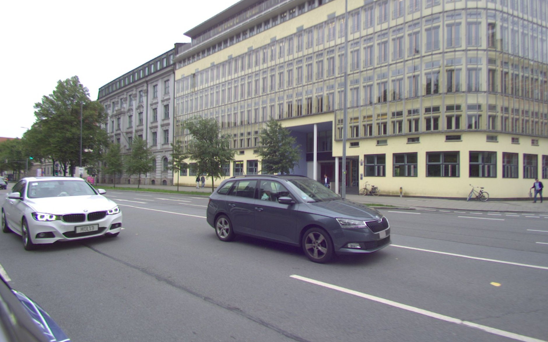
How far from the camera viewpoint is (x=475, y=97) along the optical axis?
2165 cm

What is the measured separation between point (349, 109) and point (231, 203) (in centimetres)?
2305

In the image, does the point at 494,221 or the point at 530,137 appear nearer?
the point at 494,221

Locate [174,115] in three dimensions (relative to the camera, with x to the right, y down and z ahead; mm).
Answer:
(-16039, -8590, 46609)

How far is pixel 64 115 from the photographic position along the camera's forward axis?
48.3 meters

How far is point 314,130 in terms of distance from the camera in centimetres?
3381

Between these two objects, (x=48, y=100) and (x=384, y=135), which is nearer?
(x=384, y=135)

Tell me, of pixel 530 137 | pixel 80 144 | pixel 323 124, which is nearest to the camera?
pixel 530 137

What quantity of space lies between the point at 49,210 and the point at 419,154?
23.3 m

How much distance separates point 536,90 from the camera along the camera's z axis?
23523 mm

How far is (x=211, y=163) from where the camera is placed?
86.8 ft

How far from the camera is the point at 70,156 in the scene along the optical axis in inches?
2002

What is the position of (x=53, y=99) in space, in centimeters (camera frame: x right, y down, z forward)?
(-3798, -1190, 4973)

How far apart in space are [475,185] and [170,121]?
42.4 metres

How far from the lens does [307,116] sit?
29.9 meters

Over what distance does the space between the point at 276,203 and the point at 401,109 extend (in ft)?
71.6

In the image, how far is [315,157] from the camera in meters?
34.7

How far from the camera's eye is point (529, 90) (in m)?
23.3

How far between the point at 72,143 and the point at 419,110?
54.6 meters

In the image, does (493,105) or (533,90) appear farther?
(533,90)

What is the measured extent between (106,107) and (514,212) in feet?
236

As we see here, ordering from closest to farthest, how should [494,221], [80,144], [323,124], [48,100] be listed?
1. [494,221]
2. [323,124]
3. [48,100]
4. [80,144]

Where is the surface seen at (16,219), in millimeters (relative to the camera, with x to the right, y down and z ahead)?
(-5899, 1075, 6603)
